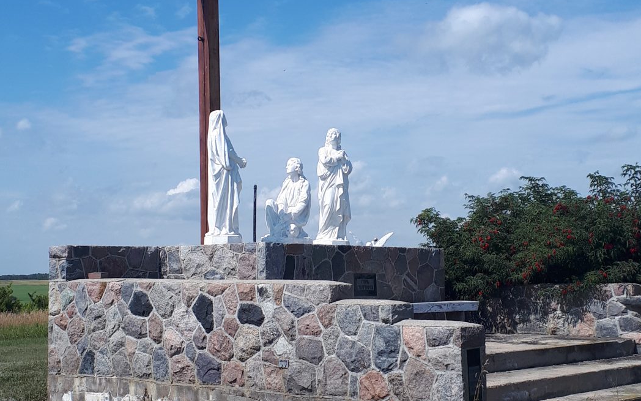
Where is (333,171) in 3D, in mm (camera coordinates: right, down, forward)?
(224, -490, 13305)

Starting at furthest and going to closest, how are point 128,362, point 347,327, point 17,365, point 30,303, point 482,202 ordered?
point 30,303
point 482,202
point 17,365
point 128,362
point 347,327

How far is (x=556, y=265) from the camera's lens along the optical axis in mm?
13323

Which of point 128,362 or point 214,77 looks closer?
point 128,362

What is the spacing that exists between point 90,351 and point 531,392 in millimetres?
5395

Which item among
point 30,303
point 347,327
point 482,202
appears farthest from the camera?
point 30,303

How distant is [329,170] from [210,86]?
253cm

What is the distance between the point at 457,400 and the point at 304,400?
1790mm

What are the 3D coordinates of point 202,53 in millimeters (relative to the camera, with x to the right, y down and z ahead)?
(-2078, -2590, 13766)

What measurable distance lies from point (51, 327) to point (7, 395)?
1.05 meters

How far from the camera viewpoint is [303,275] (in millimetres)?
11101

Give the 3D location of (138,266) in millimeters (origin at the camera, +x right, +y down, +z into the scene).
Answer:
(-2650, 953, 11357)

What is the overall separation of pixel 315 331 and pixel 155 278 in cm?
450

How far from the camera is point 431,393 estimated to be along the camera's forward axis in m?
6.91

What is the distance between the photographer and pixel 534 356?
32.7 feet

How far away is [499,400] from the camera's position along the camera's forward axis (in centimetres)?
805

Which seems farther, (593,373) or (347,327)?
(593,373)

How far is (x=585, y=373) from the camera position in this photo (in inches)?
369

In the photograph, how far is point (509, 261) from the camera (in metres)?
13.7

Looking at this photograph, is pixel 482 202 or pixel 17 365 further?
pixel 482 202

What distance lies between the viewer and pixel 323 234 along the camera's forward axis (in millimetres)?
13046

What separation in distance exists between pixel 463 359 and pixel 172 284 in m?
3.78

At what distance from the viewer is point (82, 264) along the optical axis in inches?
416
